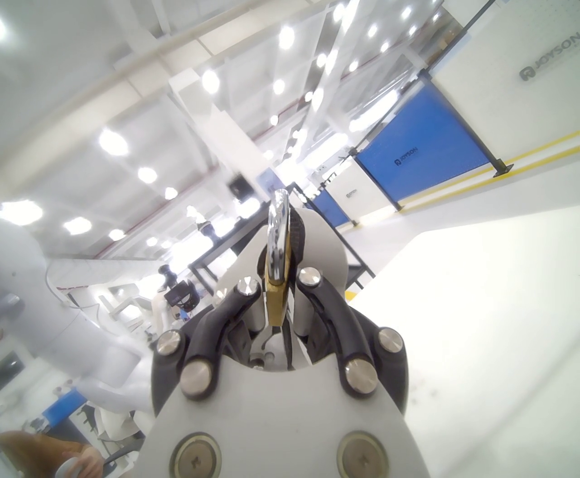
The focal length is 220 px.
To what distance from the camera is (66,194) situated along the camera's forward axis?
95.47 inches

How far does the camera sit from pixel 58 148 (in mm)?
1683

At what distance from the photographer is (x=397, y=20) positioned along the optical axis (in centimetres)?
323.0

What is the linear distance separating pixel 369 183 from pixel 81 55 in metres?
3.563

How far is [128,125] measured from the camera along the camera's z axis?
227.9 cm

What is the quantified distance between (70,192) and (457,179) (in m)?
4.410

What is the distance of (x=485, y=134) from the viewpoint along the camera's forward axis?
1.771 meters

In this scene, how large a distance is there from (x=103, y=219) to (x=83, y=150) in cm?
141.8

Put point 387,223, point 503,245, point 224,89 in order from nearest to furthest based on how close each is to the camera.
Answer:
point 503,245, point 224,89, point 387,223

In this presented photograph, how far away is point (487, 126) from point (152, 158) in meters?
3.725

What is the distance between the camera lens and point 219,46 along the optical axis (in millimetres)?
1956

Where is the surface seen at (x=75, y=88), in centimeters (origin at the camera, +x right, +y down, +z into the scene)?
(-183.0, -124.6, 174.7)

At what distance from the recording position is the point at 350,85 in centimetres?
411.8

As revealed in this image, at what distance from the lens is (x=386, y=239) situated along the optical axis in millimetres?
2785

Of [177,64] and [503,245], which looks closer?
[503,245]

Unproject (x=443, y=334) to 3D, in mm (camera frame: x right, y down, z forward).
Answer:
(238, 155, 314)

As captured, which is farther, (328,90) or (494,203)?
(328,90)

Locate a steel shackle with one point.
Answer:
[276, 289]
